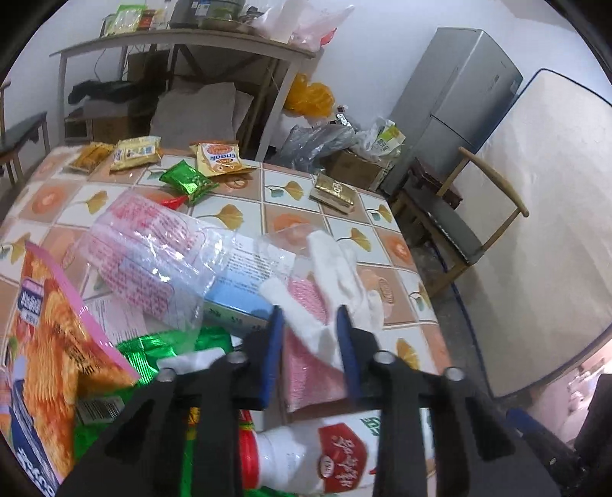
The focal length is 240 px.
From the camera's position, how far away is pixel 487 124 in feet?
3.703

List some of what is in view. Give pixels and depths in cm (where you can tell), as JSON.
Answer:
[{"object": "gold packet", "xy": [334, 190], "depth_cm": 37.9}, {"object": "leaning mattress", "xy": [543, 229]}, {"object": "white strawberry drink bottle", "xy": [325, 455], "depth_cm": 9.2}, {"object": "grey fridge", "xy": [455, 103], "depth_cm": 108.6}, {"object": "orange chip bag", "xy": [49, 344]}, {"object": "white plastic bag", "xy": [336, 267], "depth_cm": 16.2}]

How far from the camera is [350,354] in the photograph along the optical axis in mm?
85

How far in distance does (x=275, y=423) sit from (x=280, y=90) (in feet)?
2.656

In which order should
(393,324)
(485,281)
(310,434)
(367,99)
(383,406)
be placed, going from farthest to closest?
(367,99) → (485,281) → (393,324) → (310,434) → (383,406)

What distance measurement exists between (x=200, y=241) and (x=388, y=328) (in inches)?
8.95

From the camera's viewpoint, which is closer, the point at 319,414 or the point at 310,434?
the point at 310,434

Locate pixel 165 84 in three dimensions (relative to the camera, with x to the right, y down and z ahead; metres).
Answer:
(-0.798, -0.977, 0.875)

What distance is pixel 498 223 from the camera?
1039 millimetres

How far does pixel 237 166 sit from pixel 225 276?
9.81 inches

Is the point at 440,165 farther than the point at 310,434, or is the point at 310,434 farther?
the point at 440,165

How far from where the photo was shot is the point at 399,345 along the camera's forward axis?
249 millimetres

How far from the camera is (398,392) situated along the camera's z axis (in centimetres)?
5.9

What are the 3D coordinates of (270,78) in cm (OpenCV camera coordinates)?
(-22.1, -109.7, 112.5)

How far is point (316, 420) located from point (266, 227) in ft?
0.768

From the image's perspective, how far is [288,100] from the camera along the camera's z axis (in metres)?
1.291

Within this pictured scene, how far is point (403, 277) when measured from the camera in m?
0.339

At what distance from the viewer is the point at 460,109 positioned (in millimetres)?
1107
